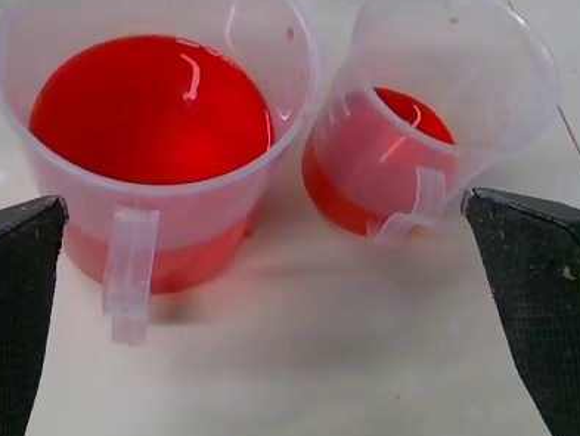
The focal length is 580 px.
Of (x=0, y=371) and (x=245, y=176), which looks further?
(x=245, y=176)

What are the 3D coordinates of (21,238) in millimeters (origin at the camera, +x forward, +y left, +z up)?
(76, 37, -3)

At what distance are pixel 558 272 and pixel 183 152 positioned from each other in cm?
14.6

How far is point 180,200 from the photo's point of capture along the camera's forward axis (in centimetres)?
14.4

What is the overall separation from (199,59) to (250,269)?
9.0 cm

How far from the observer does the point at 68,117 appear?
18.9 centimetres

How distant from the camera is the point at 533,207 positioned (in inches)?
3.52

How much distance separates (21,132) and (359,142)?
0.415ft

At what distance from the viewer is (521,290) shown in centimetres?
9.0

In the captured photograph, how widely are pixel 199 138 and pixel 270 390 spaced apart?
3.98 inches

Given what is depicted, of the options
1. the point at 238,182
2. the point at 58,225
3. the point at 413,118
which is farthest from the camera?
the point at 413,118

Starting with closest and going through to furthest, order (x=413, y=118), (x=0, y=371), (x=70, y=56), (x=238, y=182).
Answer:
1. (x=0, y=371)
2. (x=238, y=182)
3. (x=70, y=56)
4. (x=413, y=118)

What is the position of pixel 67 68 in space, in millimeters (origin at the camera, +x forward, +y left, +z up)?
(188, 76, 51)

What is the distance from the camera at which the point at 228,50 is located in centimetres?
21.1

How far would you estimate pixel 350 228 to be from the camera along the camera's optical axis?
0.262 metres

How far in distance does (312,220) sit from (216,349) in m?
0.070

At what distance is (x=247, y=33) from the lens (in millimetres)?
202

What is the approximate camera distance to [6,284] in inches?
2.76

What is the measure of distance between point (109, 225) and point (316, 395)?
116 mm

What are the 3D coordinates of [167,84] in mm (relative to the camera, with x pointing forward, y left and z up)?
(207, 45, 49)

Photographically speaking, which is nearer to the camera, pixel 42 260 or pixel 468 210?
pixel 42 260

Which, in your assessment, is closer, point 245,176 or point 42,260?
point 42,260

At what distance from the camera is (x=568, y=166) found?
0.310 m
